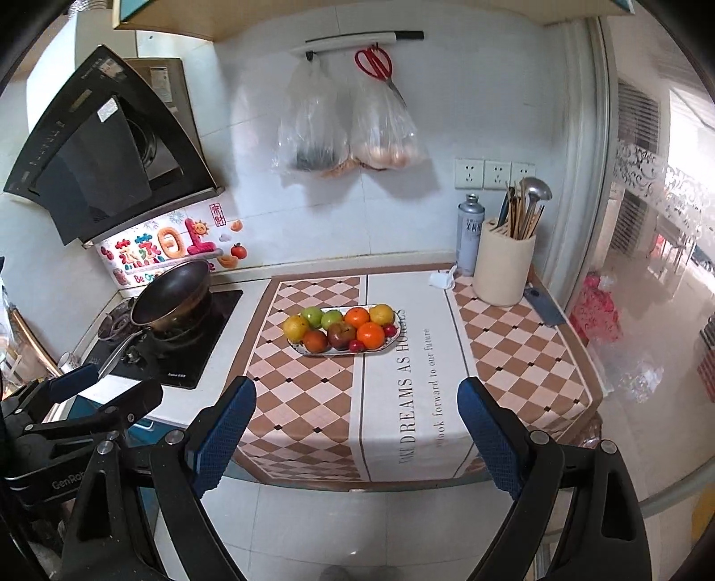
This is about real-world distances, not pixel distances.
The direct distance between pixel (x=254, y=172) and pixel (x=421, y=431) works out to 0.770 m.
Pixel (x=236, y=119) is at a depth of 0.578 m.
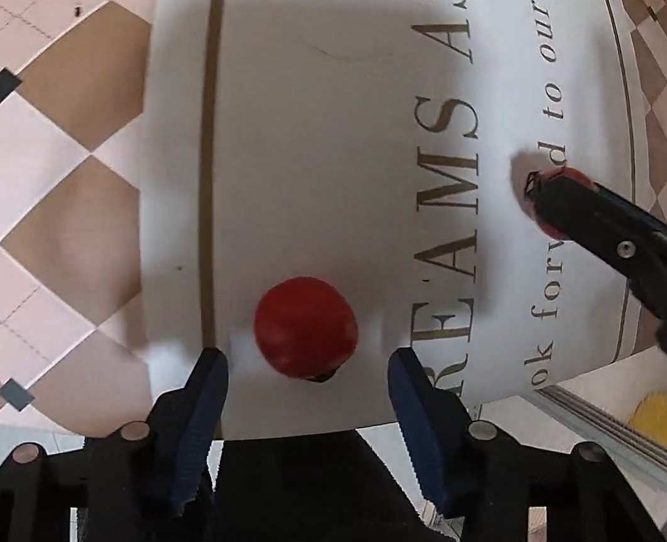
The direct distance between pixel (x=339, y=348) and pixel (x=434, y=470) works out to 0.047 m.
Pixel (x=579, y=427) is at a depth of 0.621 m.
